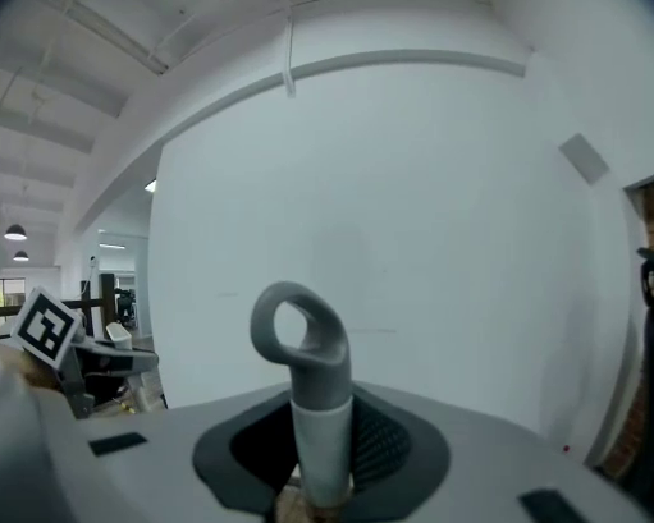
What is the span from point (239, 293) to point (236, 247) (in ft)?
0.648

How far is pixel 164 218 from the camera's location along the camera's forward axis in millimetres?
961

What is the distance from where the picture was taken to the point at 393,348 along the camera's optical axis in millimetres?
589

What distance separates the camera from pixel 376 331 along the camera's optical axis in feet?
2.001

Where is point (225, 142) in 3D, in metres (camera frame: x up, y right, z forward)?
(0.637, -0.525, 0.883)

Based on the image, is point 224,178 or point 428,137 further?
point 224,178

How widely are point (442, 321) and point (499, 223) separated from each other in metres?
0.404

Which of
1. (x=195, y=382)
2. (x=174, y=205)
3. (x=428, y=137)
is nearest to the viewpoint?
(x=428, y=137)

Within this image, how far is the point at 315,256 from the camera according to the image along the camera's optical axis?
2.273 ft

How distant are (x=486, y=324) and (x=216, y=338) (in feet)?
3.570

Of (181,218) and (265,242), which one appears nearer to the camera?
(265,242)

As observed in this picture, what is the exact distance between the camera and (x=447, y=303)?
0.563 meters

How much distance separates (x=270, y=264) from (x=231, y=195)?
1.313ft

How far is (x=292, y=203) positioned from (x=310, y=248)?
0.645ft

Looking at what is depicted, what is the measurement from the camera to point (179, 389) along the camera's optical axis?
82.3cm

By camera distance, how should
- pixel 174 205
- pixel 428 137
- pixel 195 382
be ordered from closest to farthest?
pixel 428 137
pixel 195 382
pixel 174 205

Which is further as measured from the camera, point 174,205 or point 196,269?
point 174,205

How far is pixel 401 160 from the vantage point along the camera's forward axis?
2.137 feet

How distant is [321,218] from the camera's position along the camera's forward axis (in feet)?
2.304

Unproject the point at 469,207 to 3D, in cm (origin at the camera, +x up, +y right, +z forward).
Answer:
(19.6, 48.6, 57.6)

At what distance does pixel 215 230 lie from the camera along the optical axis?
82.8 cm

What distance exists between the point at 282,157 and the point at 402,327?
32.16 inches

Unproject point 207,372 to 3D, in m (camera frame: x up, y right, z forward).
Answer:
(-0.538, -0.594, 0.771)
